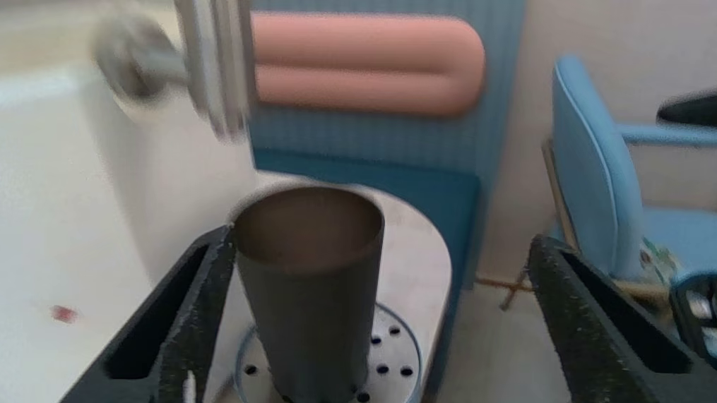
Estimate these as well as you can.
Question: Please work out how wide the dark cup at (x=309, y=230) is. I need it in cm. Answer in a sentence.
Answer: The real width of the dark cup at (x=309, y=230) is roughly 7.5 cm.

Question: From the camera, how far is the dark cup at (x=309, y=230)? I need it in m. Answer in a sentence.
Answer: From the viewpoint of this photo, the dark cup at (x=309, y=230) is 0.280 m away.

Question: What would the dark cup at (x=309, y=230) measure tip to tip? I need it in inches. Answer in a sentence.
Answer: The object referred to as the dark cup at (x=309, y=230) is roughly 5.4 in long.

